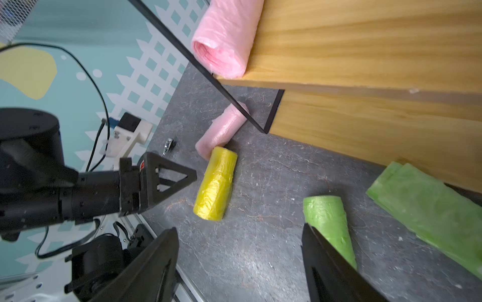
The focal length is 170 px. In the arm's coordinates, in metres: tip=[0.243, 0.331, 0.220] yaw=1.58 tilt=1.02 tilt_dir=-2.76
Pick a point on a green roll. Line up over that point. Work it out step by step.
Green roll: pixel (325, 217)
Spot straight below the gripper: (308, 237)
Error right in the image ≈ 0.033 m
Error up in the image ≈ 0.022 m
Image right, in the arm's axes = (cos(yaw), sin(yaw)) = (cos(1.58), sin(1.58)) = (-0.009, 1.000)
Image up, in the arm's axes = (-sin(yaw), cos(yaw)) = (-1.000, -0.009)
Move = error right × image right + error up × image up = 0.033 × (-0.009, 1.000) + 0.022 × (-1.000, -0.009) = (-0.022, 0.033) m
New position = tip + move = (0.243, 0.331) + (-0.022, 0.033) = (0.221, 0.364) m
Length of the move = √((-0.022)² + 0.033²) = 0.040 m
Already lined up (within 0.02 m)? 0.040 ≥ 0.02, so no
